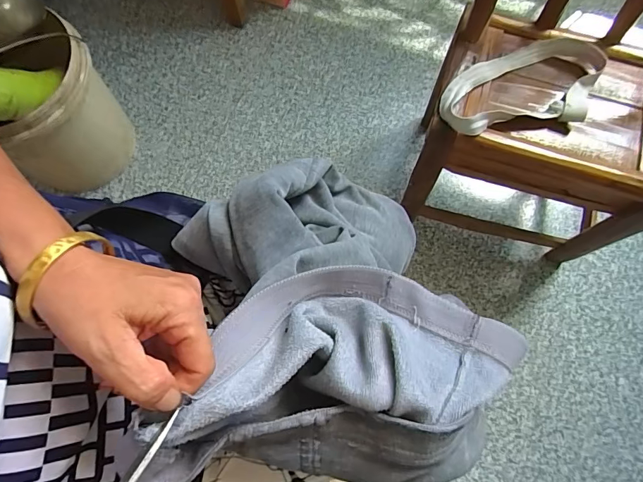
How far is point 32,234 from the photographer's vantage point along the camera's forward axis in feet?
0.687

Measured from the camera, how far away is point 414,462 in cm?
26.2

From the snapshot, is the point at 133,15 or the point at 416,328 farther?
the point at 133,15

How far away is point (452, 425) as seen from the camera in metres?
0.257

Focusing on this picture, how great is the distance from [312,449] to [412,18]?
105.5 cm

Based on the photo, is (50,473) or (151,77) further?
(151,77)

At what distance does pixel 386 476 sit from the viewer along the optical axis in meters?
0.272

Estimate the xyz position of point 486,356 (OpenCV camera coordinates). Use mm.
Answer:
(124, 87, 300)

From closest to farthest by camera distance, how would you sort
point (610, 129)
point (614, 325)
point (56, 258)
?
point (56, 258) → point (610, 129) → point (614, 325)

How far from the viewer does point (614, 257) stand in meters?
0.844

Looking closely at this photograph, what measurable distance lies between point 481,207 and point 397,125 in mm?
267

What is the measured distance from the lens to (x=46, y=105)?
62.2 centimetres

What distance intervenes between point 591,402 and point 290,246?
0.746m

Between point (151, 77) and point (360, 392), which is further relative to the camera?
point (151, 77)

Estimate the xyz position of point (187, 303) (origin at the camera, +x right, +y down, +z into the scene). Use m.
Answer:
(-0.072, 0.034, 0.215)

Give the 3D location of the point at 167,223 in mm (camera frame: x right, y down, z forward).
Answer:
(-144, -16, 373)

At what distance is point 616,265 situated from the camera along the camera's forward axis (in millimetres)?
840

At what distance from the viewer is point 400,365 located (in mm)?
263

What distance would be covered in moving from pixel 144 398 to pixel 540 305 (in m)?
0.811

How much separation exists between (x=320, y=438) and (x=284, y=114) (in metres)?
0.779

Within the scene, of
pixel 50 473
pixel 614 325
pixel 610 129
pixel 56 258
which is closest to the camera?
pixel 56 258

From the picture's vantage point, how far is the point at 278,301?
0.294 metres

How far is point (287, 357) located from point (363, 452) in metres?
0.090
